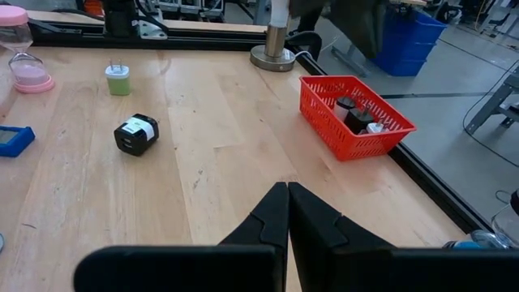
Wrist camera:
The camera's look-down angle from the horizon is 40°.
